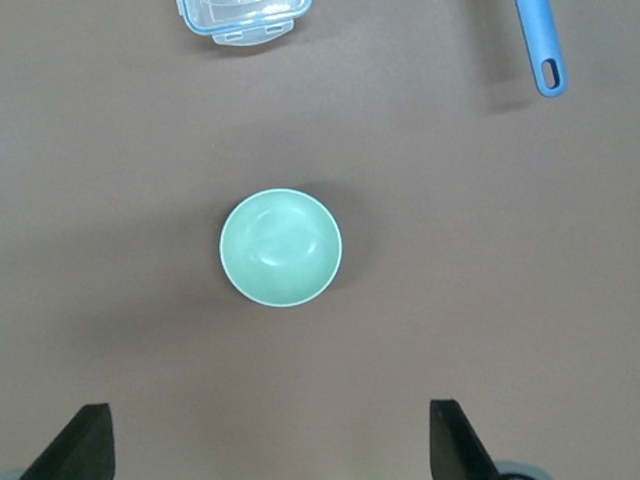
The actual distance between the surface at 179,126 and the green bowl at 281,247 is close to 18.2cm.
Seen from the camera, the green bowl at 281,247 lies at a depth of 63.2cm.
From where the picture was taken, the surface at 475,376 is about 68.9cm away.
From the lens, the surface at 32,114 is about 59.9cm away.
